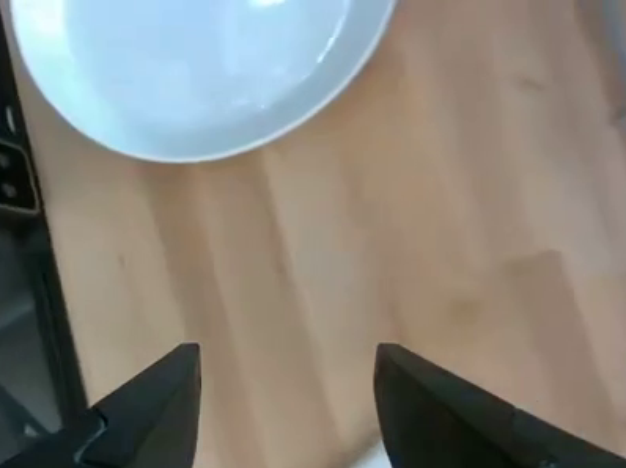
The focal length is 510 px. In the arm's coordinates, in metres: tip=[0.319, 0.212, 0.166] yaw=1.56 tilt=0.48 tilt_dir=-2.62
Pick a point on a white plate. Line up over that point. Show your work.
White plate: pixel (184, 79)
Spot straight below the gripper: (359, 328)
Offset right in the picture ≈ -0.100 m
Offset up in the picture ≈ 0.145 m
Picture right, in the arm's axes = (cos(yaw), sin(yaw)) = (cos(1.56), sin(1.56)) = (0.011, 1.000)
Picture up, in the arm's axes = (-sin(yaw), cos(yaw)) = (-1.000, 0.011)
Move = offset right · picture right + offset up · picture up = -0.100 · (0.011, 1.000) + 0.145 · (-1.000, 0.011) = (-0.146, -0.098) m
Target = tip + move = (0.319, 0.212) + (-0.146, -0.098) = (0.173, 0.114) m
Distance to move = √((-0.146)² + (-0.098)²) = 0.176 m
Lined up before moving (within 0.02 m)? 0.176 ≥ 0.02, so no
